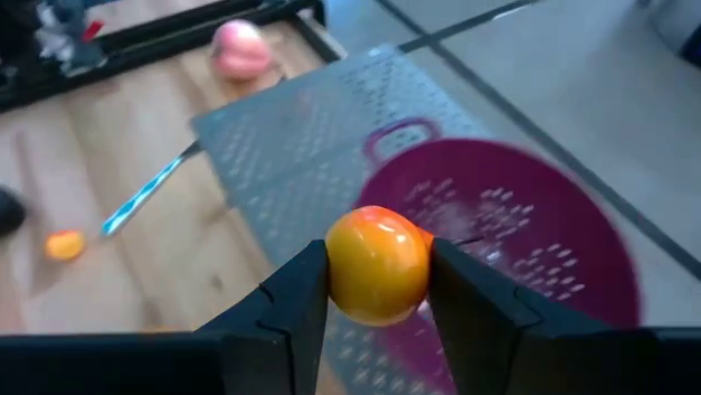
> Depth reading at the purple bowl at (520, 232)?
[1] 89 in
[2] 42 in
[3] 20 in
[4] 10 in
4
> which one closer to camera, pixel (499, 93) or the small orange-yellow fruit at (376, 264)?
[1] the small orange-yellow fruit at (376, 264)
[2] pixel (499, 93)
1
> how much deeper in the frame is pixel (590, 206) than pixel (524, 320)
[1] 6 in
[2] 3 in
1
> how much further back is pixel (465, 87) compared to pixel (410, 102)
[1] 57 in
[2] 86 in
1
